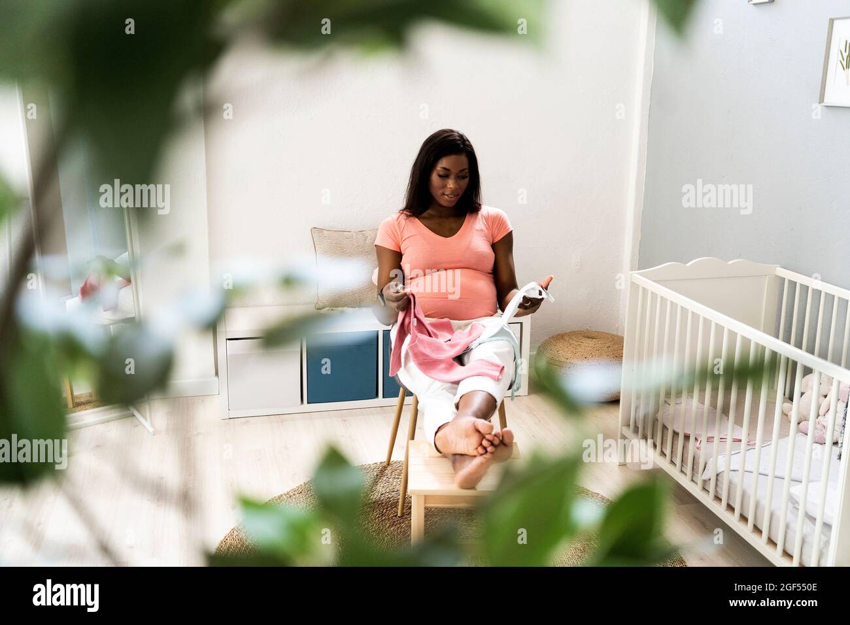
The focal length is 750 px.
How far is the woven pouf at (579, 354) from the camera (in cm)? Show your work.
Opposite edges: (537, 354), (622, 354)
Physical span ≈ 33.6 cm
Span in pixels = 622 - 537 = 85 px
Distance = focal length · physical span / span in pixels = 750 · 33.6 / 85 = 296.5 cm
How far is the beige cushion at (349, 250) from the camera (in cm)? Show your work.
Opposite edges: (344, 230), (344, 307)
Physical span ≈ 30.1 cm
Span in pixels = 307 - 230 = 77 px
Distance = focal length · physical span / span in pixels = 750 · 30.1 / 77 = 293.2 cm
